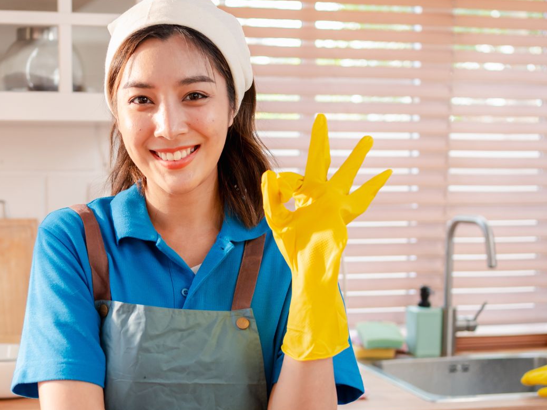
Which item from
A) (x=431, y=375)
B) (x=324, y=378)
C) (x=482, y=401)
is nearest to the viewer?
(x=324, y=378)

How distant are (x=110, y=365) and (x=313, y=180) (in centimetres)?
42

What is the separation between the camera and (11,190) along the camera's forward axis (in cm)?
221

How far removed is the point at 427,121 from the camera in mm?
2655

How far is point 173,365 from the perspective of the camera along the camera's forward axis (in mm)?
1227

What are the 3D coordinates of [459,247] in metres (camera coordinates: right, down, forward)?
(0.60, 0.14, 2.71)

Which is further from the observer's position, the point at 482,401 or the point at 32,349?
the point at 482,401

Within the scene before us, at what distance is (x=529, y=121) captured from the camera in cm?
277

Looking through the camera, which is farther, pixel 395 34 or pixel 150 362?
pixel 395 34

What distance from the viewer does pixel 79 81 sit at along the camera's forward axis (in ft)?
6.49

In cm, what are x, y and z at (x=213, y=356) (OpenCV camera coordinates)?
(-9, 23, 124)

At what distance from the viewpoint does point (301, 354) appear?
1.13 metres

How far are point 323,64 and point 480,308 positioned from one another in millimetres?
922

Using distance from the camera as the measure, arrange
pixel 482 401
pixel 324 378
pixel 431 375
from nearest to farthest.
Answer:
pixel 324 378 → pixel 482 401 → pixel 431 375

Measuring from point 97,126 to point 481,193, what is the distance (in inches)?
50.3

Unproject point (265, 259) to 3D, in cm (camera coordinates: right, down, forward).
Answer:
(-1, 9, 132)

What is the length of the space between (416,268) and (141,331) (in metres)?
1.57

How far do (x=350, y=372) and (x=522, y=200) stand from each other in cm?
168

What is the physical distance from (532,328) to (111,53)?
2041 mm

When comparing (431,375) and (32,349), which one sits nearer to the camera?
(32,349)

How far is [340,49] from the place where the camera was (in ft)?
8.35

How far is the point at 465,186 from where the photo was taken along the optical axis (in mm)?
2744

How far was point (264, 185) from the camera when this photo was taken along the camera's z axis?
46.4 inches
